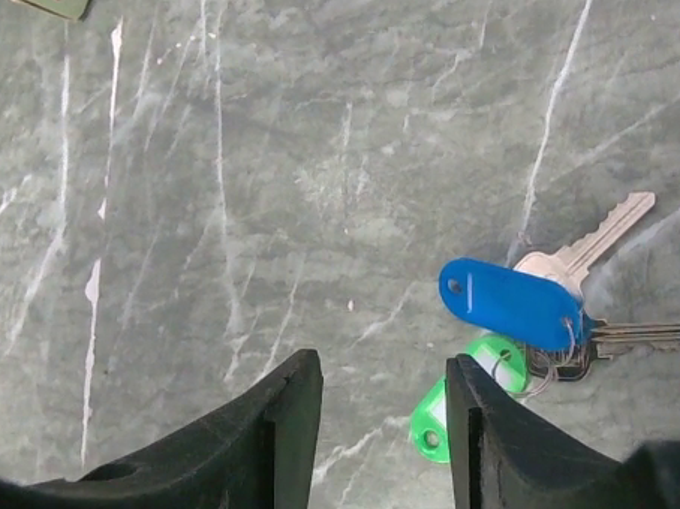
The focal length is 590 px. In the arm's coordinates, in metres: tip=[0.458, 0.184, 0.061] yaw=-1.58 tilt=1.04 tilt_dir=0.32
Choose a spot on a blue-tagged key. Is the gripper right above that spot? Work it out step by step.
Blue-tagged key: at (532, 310)
Spot straight below the gripper: (470, 353)
Gap right in the image ≈ 0.025 m
Gap up in the image ≈ 0.013 m
Image right, in the arm's axes = (cos(yaw), sin(yaw)) = (cos(-1.58), sin(-1.58)) = (-0.009, -1.000)
Image up, in the arm's axes = (-sin(yaw), cos(yaw)) = (1.000, -0.009)
Move = gap right × image right + gap up × image up = 0.025 × (-0.009, -1.000) + 0.013 × (1.000, -0.009) = (0.013, -0.025) m
New position = tip + move = (0.458, 0.184) + (0.013, -0.025) = (0.471, 0.159) m
Length of the move = √(0.013² + (-0.025)²) = 0.028 m
Lined up (within 0.02 m)? 0.028 ≥ 0.02, so no
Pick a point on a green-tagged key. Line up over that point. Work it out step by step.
Green-tagged key: at (499, 355)
Spot straight below the gripper: (470, 353)
Gap right in the image ≈ 0.012 m
Gap up in the image ≈ 0.000 m
Image right, in the arm's axes = (cos(yaw), sin(yaw)) = (cos(-1.58), sin(-1.58)) = (-0.009, -1.000)
Image up, in the arm's axes = (-sin(yaw), cos(yaw)) = (1.000, -0.009)
Move = gap right × image right + gap up × image up = 0.012 × (-0.009, -1.000) + 0.000 × (1.000, -0.009) = (0.000, -0.012) m
New position = tip + move = (0.458, 0.184) + (0.000, -0.012) = (0.458, 0.172) m
Length of the move = √(0.000² + (-0.012)²) = 0.012 m
Lined up before moving (within 0.02 m)? 0.012 < 0.02, so yes
